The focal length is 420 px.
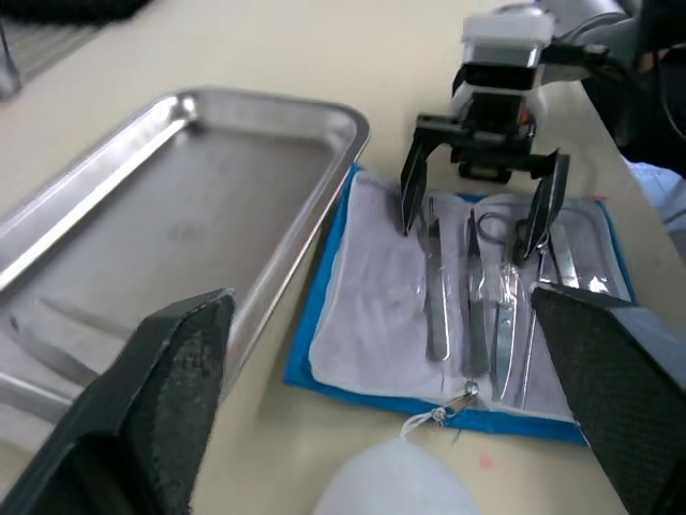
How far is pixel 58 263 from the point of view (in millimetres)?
281

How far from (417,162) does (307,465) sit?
0.193 metres

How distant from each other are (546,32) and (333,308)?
18.3 cm

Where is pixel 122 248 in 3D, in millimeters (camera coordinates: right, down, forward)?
(-151, -7, 287)

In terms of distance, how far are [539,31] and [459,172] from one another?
11.5cm

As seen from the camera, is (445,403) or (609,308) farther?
(445,403)

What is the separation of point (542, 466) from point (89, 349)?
0.232m

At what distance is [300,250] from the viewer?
0.838ft

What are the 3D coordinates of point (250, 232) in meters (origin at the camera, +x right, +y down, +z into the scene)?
(-0.063, -0.017, 0.286)

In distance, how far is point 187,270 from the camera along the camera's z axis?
266 millimetres

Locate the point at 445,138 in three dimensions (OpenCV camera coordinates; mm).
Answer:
(68, -79, 280)

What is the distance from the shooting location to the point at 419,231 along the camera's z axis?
268mm

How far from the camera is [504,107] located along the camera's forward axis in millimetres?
264

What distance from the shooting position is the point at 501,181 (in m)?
0.304

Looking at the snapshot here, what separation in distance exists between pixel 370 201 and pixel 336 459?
16.6 cm

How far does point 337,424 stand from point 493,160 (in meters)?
0.199

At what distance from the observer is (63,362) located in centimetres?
22.5

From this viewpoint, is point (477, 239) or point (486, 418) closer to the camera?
point (486, 418)

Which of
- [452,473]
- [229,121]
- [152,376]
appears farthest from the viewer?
[229,121]

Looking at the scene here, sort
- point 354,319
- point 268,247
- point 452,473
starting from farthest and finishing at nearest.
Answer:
point 268,247 > point 354,319 > point 452,473

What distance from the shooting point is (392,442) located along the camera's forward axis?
182 mm

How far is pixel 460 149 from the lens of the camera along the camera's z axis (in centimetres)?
28.8

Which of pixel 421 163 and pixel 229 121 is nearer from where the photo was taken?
pixel 421 163
